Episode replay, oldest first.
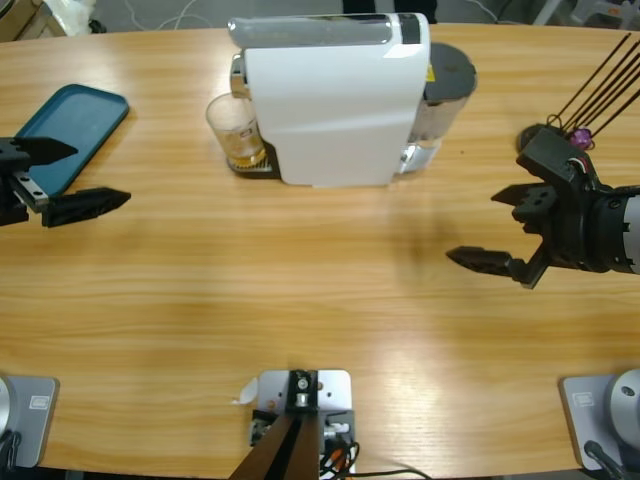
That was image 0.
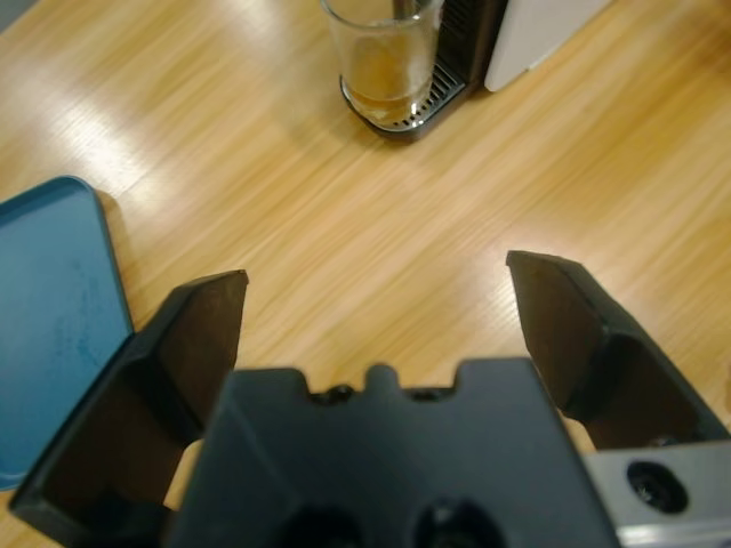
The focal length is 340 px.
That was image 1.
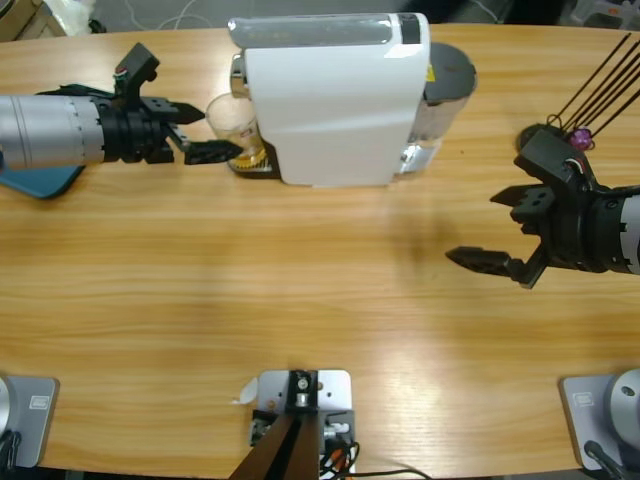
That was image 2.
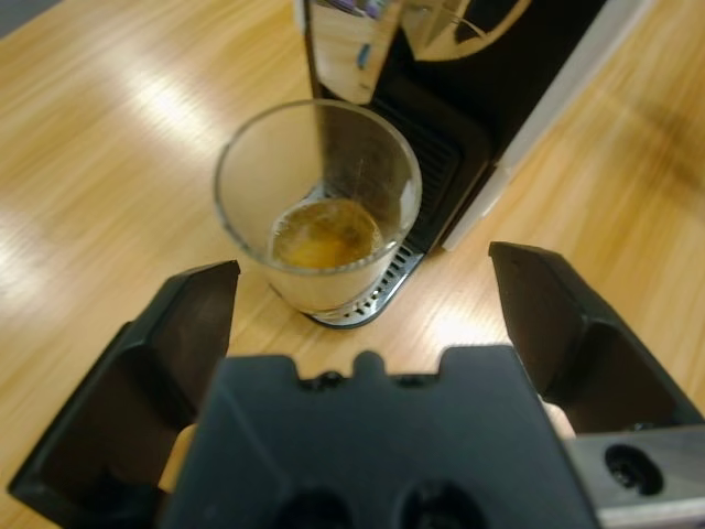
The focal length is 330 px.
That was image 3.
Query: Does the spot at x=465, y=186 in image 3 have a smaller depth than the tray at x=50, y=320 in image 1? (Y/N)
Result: Y
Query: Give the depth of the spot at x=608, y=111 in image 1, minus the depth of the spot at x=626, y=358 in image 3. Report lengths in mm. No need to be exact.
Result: 207 millimeters
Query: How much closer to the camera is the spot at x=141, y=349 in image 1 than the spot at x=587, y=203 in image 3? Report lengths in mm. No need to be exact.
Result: 179 millimeters
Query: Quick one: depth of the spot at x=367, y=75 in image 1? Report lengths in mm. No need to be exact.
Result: Approximately 217 millimeters
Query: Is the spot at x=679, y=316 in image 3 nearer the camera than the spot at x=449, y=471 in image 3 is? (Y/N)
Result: N
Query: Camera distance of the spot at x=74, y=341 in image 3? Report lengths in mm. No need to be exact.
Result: Approximately 193 millimeters
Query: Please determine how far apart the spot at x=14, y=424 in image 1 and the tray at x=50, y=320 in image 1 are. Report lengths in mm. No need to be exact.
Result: Approximately 92 millimeters
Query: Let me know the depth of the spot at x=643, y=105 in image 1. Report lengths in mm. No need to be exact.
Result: Approximately 272 millimeters
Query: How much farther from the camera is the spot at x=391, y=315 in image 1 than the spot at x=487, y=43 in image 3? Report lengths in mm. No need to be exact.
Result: 181 millimeters
